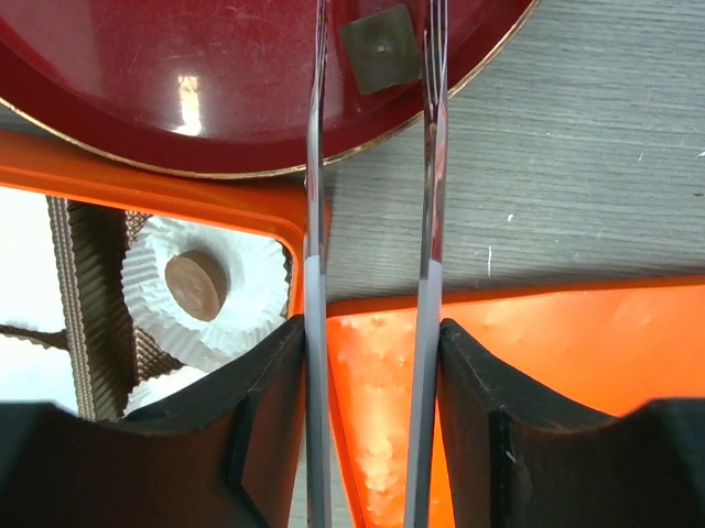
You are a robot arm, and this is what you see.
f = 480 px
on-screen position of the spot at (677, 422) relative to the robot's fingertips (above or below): Below.
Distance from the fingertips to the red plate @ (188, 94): 143 mm.
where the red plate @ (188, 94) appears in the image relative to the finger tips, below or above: Above.
